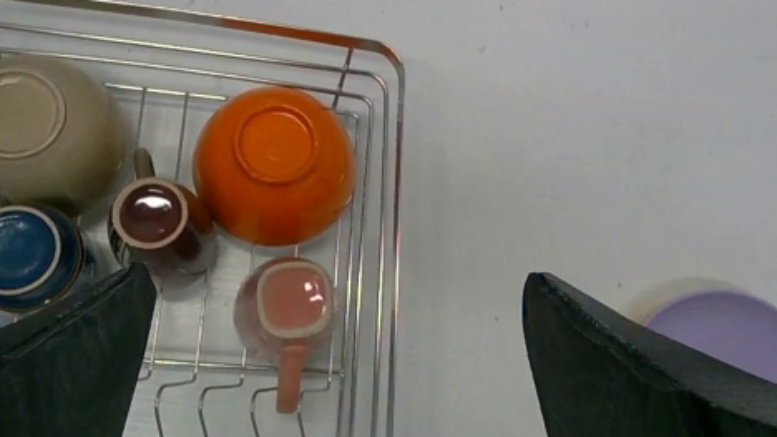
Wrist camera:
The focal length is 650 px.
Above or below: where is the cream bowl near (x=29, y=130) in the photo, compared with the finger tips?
above
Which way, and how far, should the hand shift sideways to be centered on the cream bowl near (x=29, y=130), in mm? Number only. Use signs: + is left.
199
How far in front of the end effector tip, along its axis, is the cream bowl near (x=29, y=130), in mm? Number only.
202
